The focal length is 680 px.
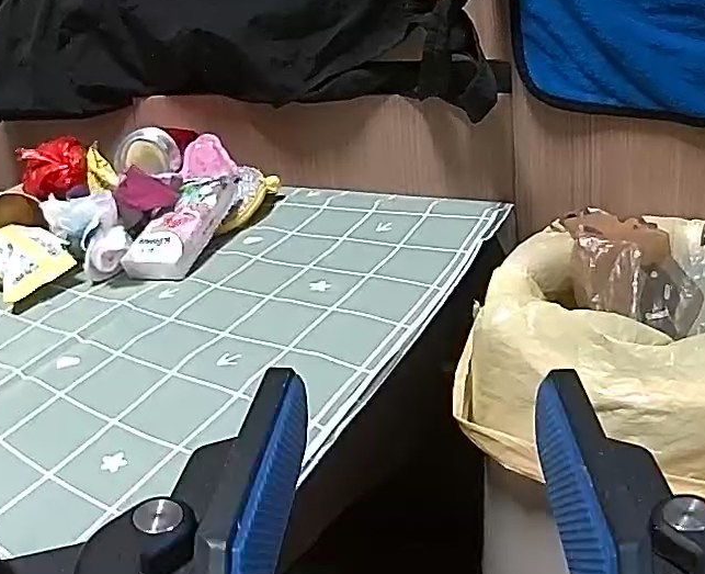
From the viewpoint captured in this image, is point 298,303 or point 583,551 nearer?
point 583,551

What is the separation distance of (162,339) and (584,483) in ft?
1.190

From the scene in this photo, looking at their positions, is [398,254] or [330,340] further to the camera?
[398,254]

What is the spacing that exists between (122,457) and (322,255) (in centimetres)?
24.1

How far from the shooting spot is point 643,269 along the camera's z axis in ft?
1.400

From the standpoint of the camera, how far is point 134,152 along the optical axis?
22.72 inches

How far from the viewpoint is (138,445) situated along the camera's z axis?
328 millimetres

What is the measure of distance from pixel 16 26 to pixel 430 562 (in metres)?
0.864

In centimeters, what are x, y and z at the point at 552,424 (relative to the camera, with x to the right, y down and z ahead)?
(3.3, 2.4, 11.0)

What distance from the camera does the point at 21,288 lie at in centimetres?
47.5

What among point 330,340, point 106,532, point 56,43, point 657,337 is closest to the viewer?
point 106,532

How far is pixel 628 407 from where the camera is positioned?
31.2cm

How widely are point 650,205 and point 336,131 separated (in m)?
0.289

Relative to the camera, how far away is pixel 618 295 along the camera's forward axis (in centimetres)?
42.3

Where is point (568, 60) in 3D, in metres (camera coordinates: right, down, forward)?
(0.162, -0.169, 0.472)

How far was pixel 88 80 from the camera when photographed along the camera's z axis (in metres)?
0.718

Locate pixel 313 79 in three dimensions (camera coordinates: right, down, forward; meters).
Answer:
(-0.036, -0.180, 0.572)

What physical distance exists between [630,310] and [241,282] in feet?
0.883

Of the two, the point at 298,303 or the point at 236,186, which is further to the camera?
the point at 236,186

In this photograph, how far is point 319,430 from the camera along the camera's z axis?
33.4 centimetres

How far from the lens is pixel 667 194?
1.595ft

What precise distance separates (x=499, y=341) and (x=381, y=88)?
286 mm

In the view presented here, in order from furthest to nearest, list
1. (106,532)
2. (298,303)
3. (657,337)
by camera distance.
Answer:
(298,303) > (657,337) > (106,532)
